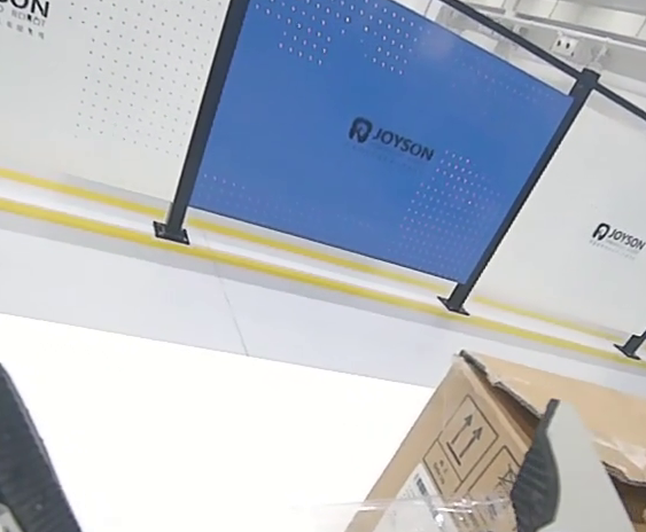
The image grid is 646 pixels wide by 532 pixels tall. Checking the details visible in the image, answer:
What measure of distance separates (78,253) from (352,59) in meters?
1.204

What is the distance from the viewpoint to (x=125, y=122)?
6.711 feet

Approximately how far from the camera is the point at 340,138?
90.78 inches

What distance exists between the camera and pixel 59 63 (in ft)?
6.215

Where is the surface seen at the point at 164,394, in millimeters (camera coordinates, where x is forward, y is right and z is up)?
(418, -125, -100)

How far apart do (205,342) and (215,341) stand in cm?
4.2

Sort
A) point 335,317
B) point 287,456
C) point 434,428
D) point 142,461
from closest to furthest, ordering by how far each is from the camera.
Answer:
point 434,428 → point 142,461 → point 287,456 → point 335,317

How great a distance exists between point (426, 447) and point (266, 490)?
0.450 feet

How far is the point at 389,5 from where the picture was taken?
2.132m

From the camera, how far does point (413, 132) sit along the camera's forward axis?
93.63 inches

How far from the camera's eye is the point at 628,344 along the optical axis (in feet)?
10.986

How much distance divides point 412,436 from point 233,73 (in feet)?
6.461

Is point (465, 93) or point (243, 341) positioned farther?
point (465, 93)

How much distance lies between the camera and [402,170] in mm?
2446

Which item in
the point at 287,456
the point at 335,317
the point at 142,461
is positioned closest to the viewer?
the point at 142,461

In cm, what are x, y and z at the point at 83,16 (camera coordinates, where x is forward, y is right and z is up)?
(185.6, -76.9, 79.5)

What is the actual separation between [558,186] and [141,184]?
1846 millimetres

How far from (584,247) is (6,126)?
264.2cm

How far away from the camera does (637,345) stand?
3.366m

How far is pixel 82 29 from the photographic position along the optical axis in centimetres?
187.3

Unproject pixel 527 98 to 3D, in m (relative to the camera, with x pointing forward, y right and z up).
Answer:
(2.439, 0.818, 0.665)

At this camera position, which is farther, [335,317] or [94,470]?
[335,317]

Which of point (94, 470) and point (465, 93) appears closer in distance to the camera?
point (94, 470)
